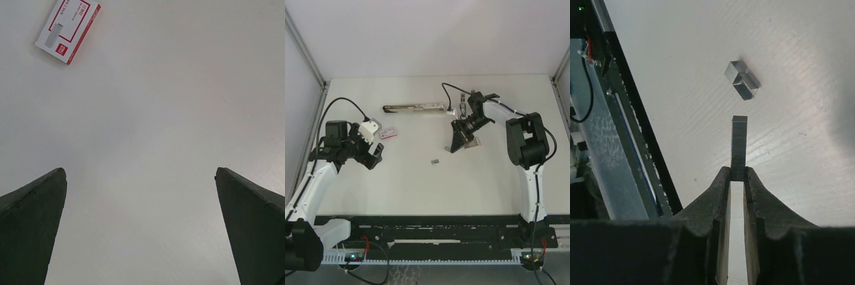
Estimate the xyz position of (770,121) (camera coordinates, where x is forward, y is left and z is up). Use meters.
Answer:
(0.188, -0.044, 0.015)

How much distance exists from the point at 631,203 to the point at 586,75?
0.969 feet

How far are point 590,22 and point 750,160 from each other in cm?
39.8

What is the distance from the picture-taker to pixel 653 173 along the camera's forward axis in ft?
1.395

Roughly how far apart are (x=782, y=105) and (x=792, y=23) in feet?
0.173

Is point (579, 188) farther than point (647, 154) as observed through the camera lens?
Yes

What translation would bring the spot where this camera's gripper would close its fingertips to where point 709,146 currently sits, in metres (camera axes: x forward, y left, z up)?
(0.117, 0.017, 0.013)

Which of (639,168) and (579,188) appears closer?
(639,168)

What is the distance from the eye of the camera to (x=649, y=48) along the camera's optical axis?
1.066 feet

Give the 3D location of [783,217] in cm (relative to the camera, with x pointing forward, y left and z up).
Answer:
(7.6, -2.2, -2.3)

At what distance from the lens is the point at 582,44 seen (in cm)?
56.6

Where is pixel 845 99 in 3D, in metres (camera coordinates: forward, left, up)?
(0.136, -0.075, 0.024)

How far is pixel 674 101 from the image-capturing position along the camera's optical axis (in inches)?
12.03

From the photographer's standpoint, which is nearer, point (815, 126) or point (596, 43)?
point (815, 126)

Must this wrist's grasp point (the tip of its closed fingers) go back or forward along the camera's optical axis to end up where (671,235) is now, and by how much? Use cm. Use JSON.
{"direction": "back", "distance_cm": 11.5}

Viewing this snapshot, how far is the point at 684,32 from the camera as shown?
9.84 inches

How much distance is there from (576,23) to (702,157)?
0.350 metres

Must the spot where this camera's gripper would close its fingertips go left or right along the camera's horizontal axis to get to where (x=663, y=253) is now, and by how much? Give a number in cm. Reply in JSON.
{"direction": "left", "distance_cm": 2.1}

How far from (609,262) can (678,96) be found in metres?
0.271

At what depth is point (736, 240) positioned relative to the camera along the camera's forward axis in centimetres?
26.7

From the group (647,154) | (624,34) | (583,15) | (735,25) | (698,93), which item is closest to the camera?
(735,25)

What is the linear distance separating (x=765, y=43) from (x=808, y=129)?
67 millimetres

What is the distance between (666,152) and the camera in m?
0.361

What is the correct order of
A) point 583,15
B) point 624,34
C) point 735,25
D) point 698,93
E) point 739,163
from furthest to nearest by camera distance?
point 583,15 → point 624,34 → point 698,93 → point 735,25 → point 739,163

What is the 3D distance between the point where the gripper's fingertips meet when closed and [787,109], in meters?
0.059

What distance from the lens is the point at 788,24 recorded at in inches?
6.08

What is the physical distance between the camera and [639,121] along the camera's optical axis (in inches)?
16.60
